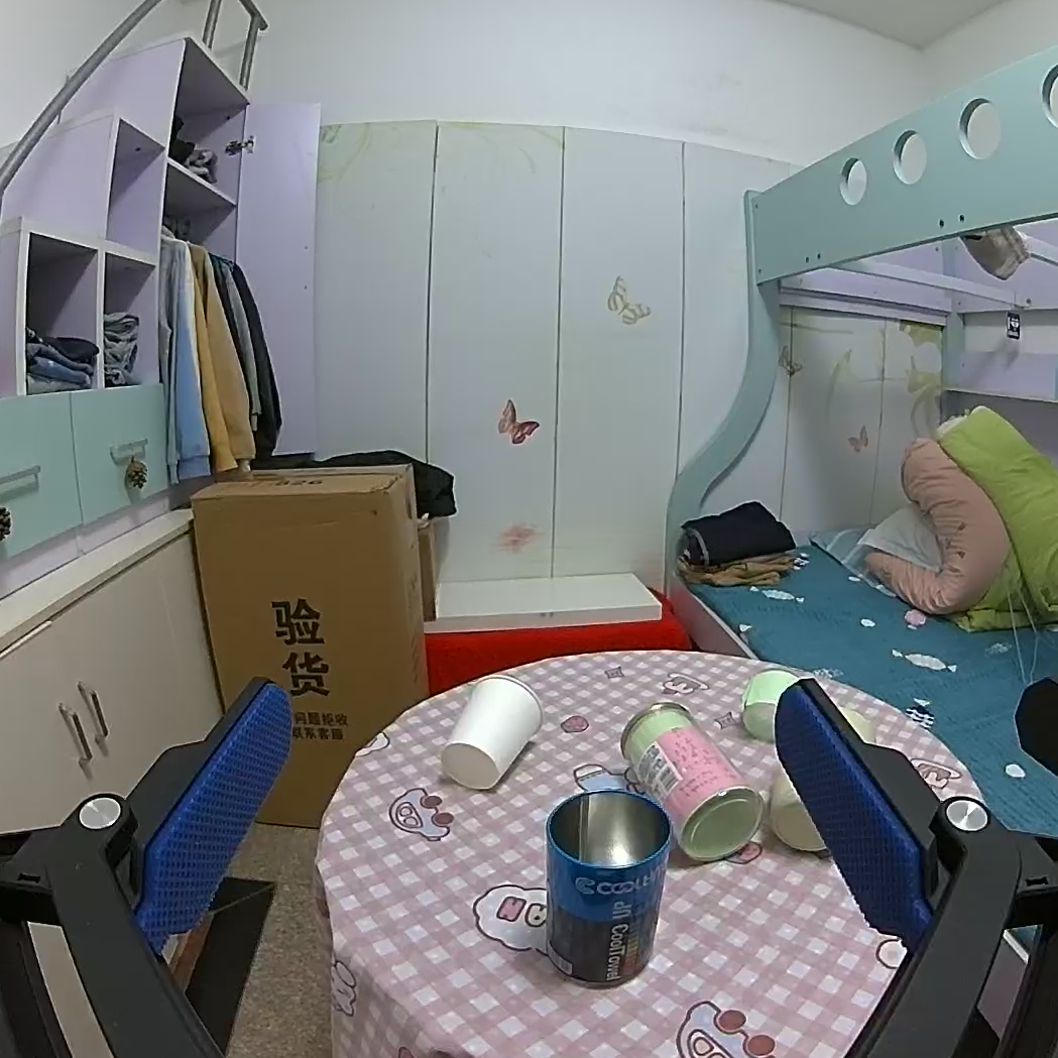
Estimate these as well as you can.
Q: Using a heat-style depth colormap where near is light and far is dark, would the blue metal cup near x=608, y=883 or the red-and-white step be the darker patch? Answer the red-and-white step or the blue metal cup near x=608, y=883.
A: The red-and-white step
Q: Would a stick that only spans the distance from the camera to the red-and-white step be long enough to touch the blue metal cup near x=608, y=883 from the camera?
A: Yes
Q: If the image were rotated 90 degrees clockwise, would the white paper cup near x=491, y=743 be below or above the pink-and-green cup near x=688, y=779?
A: Above
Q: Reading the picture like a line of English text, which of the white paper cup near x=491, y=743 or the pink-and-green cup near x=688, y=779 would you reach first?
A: The white paper cup
